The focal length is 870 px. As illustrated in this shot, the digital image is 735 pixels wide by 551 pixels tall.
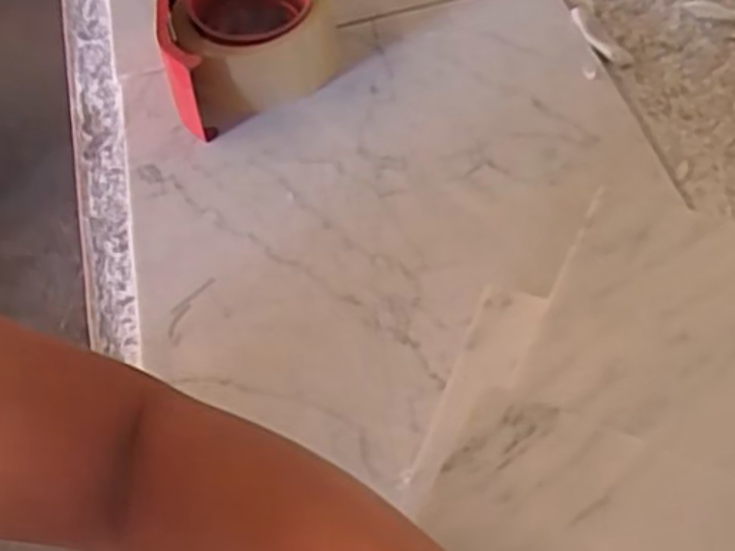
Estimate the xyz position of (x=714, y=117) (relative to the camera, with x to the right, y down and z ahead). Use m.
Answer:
(0.208, -0.095, 0.532)

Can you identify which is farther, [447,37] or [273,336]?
[447,37]

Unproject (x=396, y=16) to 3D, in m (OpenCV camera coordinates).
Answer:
(0.019, -0.178, 0.605)

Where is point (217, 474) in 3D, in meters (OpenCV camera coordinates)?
(-0.048, 0.064, 0.279)

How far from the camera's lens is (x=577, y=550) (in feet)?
0.939

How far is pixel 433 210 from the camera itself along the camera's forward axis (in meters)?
0.499

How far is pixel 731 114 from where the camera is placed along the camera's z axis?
1.737ft

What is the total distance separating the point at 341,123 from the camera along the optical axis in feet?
1.802

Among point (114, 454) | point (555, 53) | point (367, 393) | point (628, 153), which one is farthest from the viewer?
point (555, 53)

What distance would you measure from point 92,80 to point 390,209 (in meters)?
0.266

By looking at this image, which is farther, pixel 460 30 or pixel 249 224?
pixel 460 30

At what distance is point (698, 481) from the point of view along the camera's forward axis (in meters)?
0.300

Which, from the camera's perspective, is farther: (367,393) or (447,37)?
(447,37)

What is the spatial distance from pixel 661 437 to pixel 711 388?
3.1cm

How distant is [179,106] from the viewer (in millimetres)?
550

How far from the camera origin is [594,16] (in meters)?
0.598

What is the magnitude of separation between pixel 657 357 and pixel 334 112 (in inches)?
11.37

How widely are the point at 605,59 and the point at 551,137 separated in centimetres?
8.3

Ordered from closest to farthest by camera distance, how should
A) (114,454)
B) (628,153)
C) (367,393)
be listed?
1. (114,454)
2. (367,393)
3. (628,153)

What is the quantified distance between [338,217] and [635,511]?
25.8 centimetres

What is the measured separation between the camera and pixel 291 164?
530 millimetres

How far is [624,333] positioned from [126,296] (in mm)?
287

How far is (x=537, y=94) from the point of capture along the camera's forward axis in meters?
0.540
